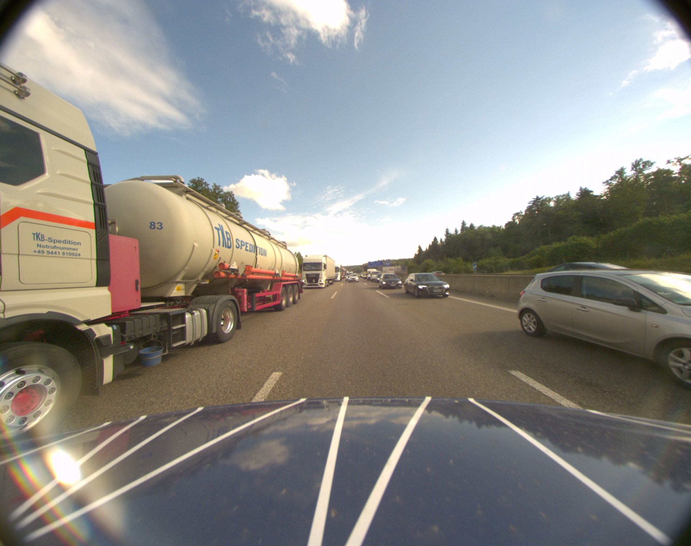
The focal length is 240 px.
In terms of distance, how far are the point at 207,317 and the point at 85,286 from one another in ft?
8.11

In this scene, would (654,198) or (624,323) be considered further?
(654,198)

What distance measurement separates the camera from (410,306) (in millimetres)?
11295

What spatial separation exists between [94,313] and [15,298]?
2.24ft

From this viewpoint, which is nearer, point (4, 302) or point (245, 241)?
point (4, 302)

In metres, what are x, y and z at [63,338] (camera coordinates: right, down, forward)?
(-2.90, 0.64, 2.48)

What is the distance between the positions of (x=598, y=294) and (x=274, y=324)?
320 inches

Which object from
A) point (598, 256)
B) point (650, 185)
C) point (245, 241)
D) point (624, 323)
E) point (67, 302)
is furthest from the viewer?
point (650, 185)

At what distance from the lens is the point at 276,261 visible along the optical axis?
33.4ft

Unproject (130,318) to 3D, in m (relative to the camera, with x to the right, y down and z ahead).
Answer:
(-3.23, 0.64, 3.62)

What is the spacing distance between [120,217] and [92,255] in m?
1.61

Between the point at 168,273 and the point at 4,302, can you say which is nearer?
the point at 4,302

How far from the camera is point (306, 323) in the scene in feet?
27.0

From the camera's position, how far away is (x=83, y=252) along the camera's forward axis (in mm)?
2704

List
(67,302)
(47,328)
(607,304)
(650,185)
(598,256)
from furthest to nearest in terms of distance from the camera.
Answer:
(650,185) > (598,256) > (607,304) > (67,302) > (47,328)

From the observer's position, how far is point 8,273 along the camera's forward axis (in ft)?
6.93

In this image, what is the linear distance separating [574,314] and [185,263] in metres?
7.23

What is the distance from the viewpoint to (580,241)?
38935mm

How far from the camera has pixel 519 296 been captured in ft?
18.7

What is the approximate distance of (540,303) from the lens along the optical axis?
16.4 feet

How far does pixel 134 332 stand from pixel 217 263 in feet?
8.44

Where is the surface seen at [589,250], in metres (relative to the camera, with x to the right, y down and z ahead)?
(37.38, -3.89, 37.35)

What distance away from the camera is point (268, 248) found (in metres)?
9.75
